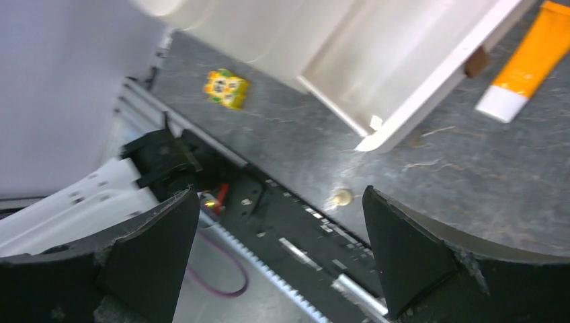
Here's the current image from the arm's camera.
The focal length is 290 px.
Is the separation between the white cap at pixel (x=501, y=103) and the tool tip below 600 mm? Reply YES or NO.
YES

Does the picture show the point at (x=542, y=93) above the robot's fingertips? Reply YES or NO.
YES

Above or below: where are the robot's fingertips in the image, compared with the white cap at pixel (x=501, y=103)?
below

